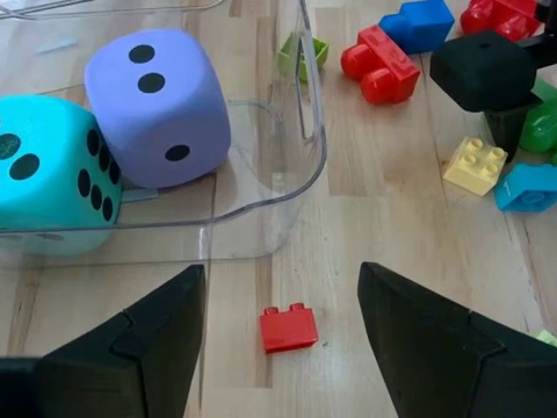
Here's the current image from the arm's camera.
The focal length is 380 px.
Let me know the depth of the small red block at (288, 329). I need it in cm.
I'd estimate 21.7 cm.
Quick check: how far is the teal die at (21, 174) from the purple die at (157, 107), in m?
Roughly 0.084 m in a straight line.
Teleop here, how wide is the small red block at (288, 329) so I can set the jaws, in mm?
Approximately 31 mm.
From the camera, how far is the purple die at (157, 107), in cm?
The camera is 22.4 cm from the purple die at (157, 107).
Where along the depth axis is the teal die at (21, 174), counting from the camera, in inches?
About 8.1 in.
